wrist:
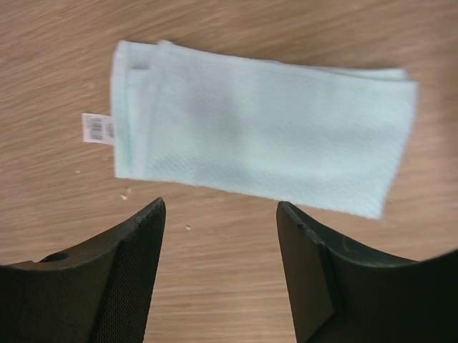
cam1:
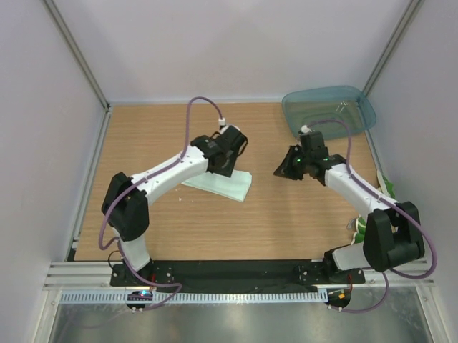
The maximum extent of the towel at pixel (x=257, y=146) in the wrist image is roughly 26 cm.
